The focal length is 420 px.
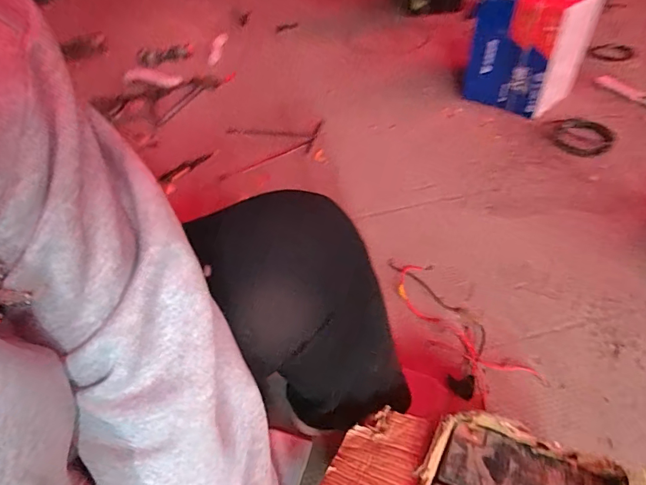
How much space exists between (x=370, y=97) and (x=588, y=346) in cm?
98.8

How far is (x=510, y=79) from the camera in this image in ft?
3.956

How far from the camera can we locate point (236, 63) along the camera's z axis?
179.8cm

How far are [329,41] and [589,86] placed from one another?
0.957 m

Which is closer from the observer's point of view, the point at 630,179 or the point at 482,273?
the point at 482,273

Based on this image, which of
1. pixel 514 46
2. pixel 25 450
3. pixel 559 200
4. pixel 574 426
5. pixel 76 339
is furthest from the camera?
pixel 514 46

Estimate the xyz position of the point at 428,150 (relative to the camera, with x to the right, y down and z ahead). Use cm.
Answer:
(30.8, -26.8, 123.0)

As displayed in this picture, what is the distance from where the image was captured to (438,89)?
143.1 cm

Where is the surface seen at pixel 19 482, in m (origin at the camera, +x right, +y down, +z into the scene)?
(-0.135, 0.107, 0.189)

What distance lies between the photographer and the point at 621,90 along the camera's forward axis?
1.252 metres

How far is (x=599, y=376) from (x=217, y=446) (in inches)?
27.35

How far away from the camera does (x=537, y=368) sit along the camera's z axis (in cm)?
72.5

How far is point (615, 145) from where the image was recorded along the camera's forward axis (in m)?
1.108

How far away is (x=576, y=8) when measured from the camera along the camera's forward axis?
3.520 feet

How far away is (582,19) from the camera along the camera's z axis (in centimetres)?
113.1

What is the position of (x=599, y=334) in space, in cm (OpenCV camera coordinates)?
(49.9, 16.5, 76.1)

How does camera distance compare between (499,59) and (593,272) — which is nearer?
(593,272)

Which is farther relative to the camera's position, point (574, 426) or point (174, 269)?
point (574, 426)

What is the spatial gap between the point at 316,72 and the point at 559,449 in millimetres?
1513

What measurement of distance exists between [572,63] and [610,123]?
0.701 ft

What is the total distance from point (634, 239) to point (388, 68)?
102.0 centimetres

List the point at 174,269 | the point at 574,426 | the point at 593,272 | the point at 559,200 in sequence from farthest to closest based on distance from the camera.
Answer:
the point at 559,200, the point at 593,272, the point at 574,426, the point at 174,269

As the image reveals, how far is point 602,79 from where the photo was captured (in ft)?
4.235
